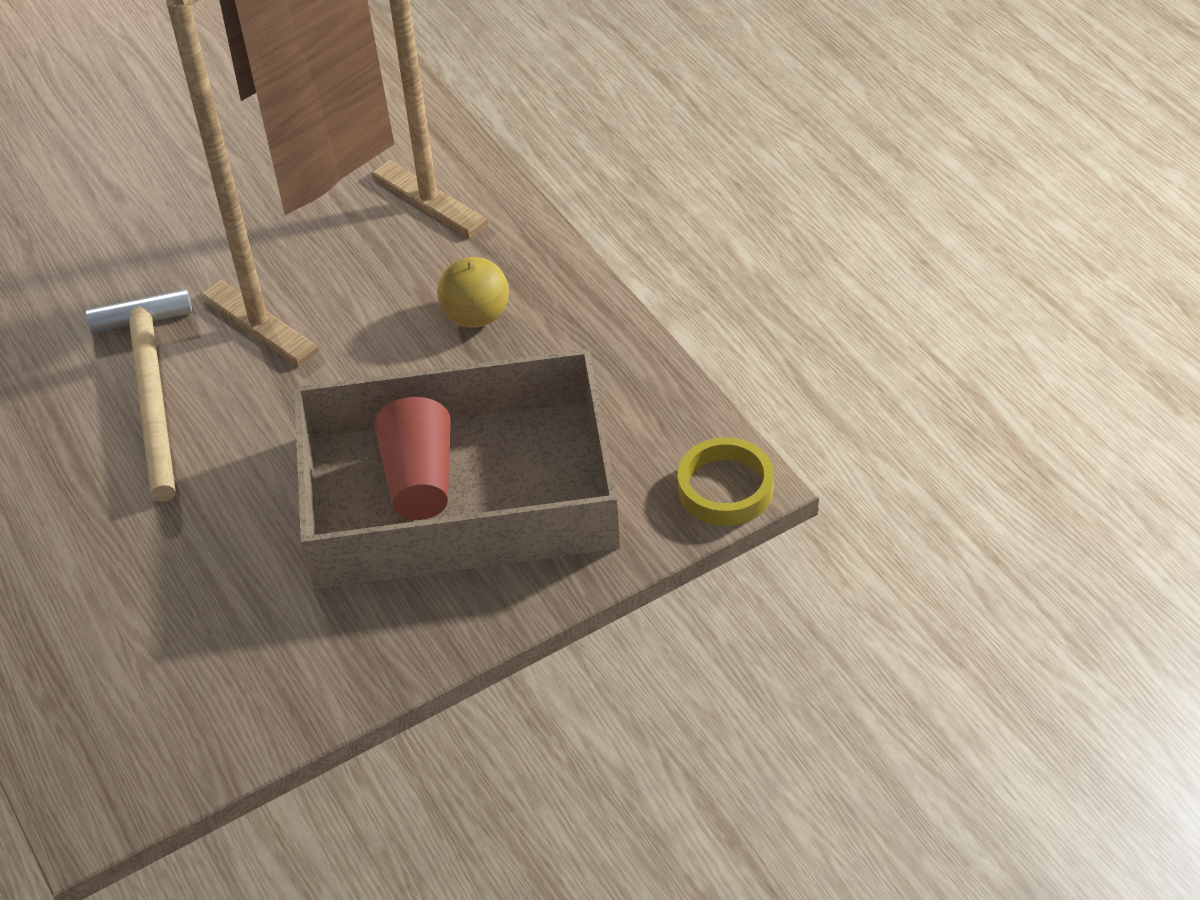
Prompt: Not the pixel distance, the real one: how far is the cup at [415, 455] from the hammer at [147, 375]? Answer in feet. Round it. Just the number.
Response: 1

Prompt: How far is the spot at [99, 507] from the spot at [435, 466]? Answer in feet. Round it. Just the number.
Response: 1

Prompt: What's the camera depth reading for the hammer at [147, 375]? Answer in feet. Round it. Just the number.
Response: 7

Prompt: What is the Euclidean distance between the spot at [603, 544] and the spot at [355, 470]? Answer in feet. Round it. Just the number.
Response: 1

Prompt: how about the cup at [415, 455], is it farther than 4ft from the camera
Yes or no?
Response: Yes.

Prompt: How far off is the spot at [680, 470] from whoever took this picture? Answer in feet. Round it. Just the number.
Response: 6

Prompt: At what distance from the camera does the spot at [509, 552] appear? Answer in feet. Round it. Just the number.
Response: 6

